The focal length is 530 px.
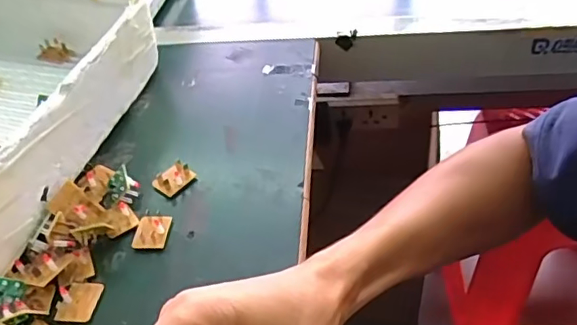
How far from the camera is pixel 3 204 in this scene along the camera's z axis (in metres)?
0.368

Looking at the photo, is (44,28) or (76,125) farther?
(44,28)

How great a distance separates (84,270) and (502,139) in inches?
12.55

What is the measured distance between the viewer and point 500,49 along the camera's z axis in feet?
1.876

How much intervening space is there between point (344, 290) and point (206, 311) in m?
0.081

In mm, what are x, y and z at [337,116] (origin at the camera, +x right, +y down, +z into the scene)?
(84, -76, 885)

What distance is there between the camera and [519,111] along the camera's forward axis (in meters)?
0.882

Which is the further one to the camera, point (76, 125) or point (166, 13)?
point (166, 13)

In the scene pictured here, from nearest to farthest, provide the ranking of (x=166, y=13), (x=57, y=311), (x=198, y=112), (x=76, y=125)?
(x=57, y=311)
(x=76, y=125)
(x=198, y=112)
(x=166, y=13)

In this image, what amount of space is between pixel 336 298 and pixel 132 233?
202 millimetres

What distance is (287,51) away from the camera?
568 mm

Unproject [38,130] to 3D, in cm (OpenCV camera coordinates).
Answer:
(-17.8, -2.2, 39.4)

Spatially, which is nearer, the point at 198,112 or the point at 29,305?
the point at 29,305

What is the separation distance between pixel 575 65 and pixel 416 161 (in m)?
0.373

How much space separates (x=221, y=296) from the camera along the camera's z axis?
0.779 feet

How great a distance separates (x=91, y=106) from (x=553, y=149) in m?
0.360

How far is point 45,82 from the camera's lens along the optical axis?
20.70 inches

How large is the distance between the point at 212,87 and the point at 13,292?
25.8 centimetres

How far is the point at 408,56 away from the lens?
59.0 cm

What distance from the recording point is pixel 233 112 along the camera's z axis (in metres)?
0.508

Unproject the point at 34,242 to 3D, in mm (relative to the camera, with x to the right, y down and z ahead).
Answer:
(-186, 59, 400)

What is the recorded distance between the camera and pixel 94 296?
36.9 cm

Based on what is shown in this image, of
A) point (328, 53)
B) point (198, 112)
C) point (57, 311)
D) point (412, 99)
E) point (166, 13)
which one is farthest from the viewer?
point (412, 99)
